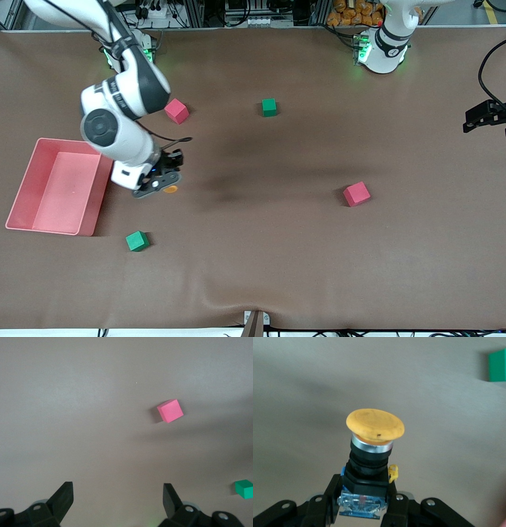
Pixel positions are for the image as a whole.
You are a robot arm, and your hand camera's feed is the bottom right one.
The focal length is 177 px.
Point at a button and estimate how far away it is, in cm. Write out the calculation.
Position in the image: (375, 427)
Edges: (346, 419), (403, 434)
Span in the image = sqrt((403 - 346)**2 + (434 - 419)**2) = 59 px
Actual span ~ 4.3 cm
Depth = focal length * actual span / span in the image = 177 * 4.3 / 59 = 12.9 cm
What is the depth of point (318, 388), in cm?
35.1
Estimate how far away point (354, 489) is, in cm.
12.9
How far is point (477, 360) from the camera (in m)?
0.308
